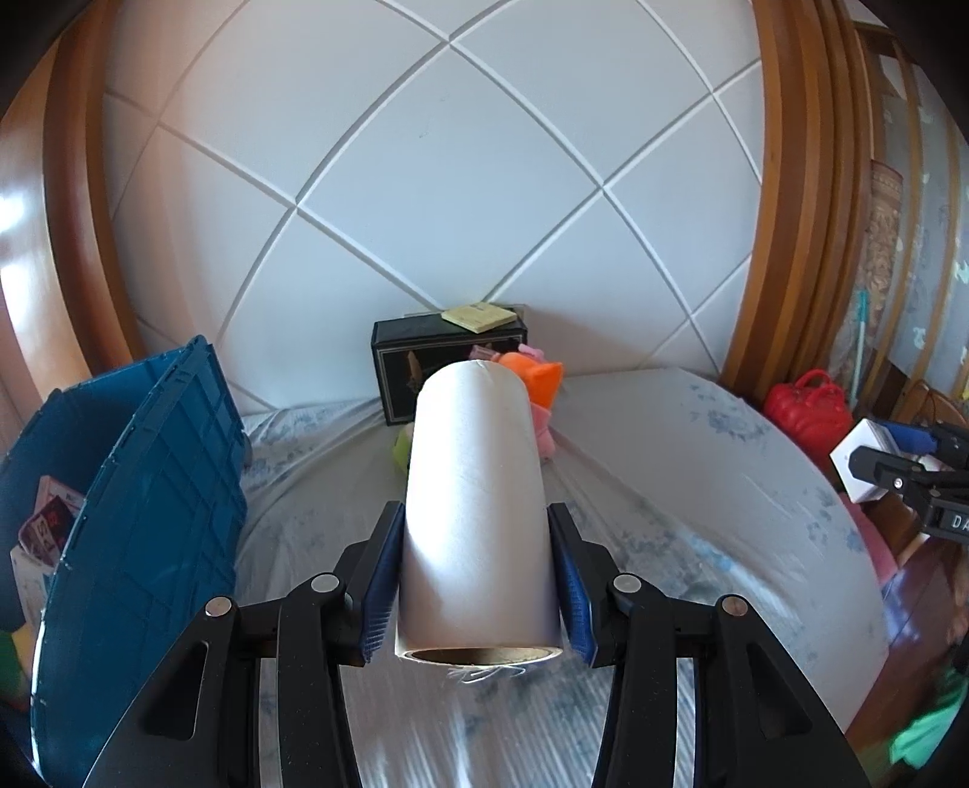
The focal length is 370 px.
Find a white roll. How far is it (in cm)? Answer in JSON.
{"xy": [479, 603], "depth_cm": 8.3}
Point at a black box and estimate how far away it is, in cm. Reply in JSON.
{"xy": [412, 348], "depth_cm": 64.5}
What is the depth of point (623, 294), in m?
0.790
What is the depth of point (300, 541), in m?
0.514
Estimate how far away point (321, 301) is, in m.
0.689
